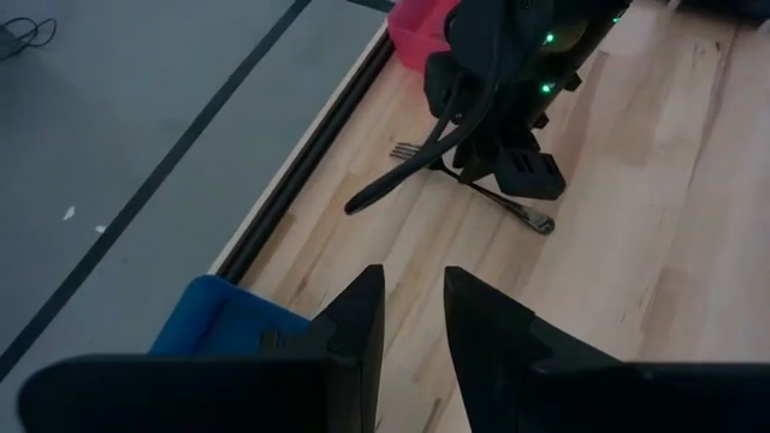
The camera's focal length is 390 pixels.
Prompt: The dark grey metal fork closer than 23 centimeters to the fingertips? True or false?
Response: False

